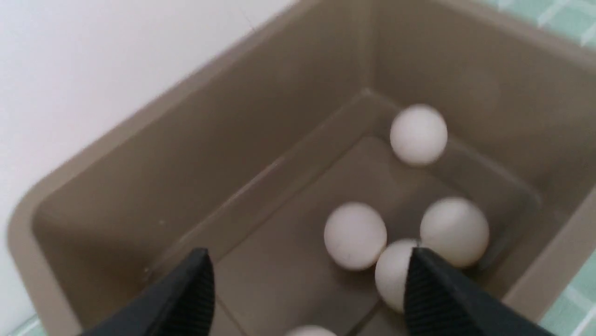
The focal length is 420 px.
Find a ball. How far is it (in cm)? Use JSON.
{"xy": [355, 234], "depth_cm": 23.7}
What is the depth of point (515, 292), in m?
0.152
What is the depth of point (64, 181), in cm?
23.4
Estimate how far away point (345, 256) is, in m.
0.239
